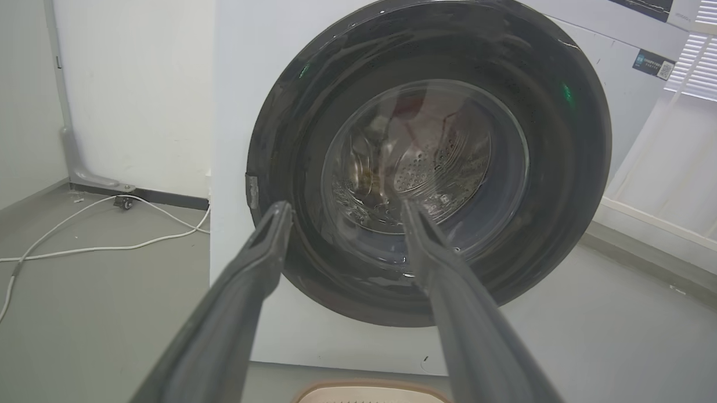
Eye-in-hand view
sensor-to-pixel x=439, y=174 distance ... 464 millimetres
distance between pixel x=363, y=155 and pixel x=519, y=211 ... 254 millimetres
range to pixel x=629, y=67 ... 382 millimetres
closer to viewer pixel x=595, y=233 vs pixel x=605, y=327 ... Pixel x=605, y=327
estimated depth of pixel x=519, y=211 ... 435 millimetres
